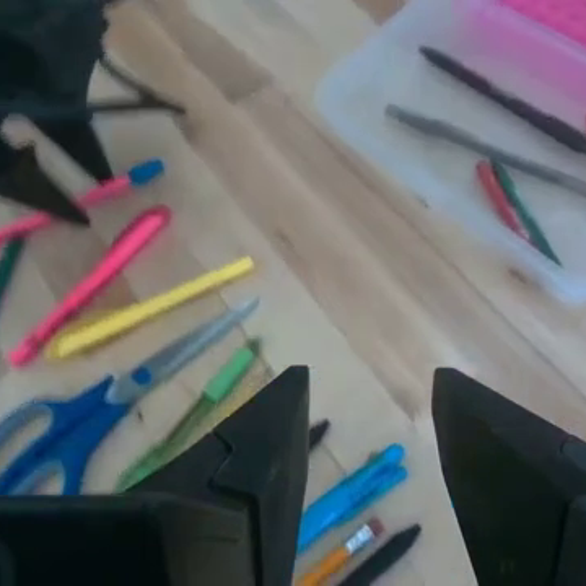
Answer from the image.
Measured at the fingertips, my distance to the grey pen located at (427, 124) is 288 mm.
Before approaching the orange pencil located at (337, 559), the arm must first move 3 mm left and 153 mm down.
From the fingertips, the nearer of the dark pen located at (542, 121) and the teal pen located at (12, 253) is the dark pen.
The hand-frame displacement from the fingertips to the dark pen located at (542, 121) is 130 mm right, 43 mm up and 259 mm forward.
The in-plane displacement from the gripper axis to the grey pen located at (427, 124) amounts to 60 mm right and 39 mm up.
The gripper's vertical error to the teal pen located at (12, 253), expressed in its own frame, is 43 mm down.
